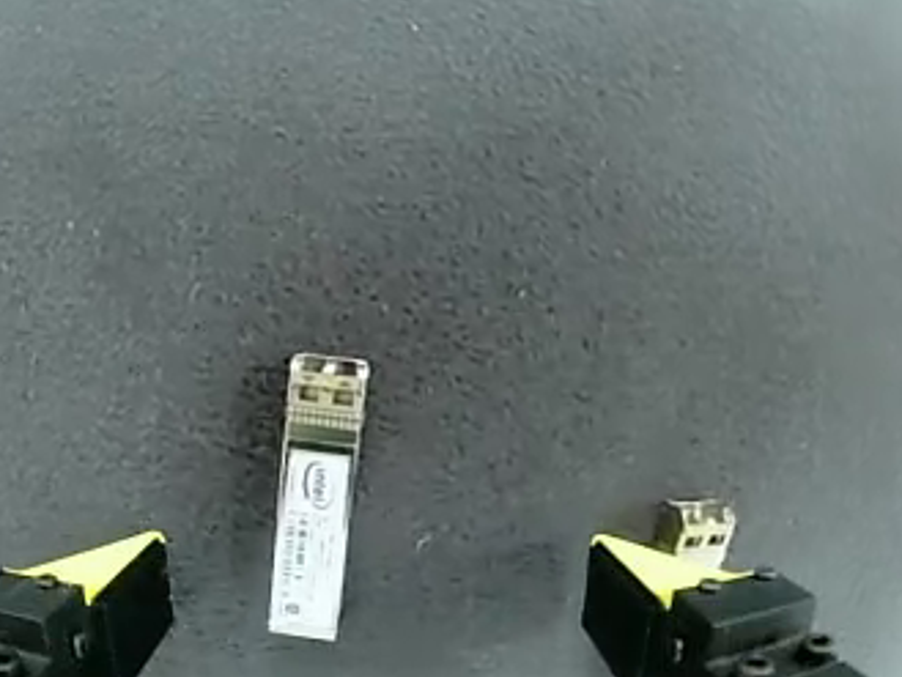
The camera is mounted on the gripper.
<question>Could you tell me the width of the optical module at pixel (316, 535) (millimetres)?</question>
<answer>13</answer>
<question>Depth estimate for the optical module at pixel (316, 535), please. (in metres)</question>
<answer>0.101</answer>
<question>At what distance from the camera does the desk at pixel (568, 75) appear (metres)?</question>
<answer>0.113</answer>
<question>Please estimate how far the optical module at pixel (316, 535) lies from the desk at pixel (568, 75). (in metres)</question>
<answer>0.109</answer>
